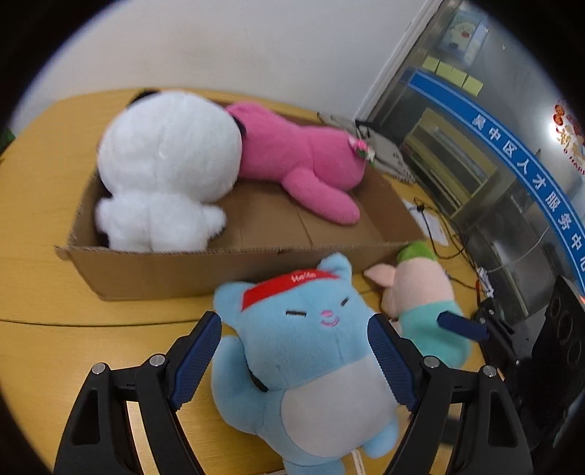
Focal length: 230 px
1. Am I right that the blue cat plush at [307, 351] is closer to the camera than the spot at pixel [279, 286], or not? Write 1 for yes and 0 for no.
1
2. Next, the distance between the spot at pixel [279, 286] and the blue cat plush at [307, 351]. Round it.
around 0.06 m
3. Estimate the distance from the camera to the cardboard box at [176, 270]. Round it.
around 0.17 m
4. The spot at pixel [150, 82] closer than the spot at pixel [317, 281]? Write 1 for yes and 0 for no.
0
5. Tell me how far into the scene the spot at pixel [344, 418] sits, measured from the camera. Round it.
around 0.12 m
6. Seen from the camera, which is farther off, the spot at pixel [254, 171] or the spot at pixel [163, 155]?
the spot at pixel [254, 171]
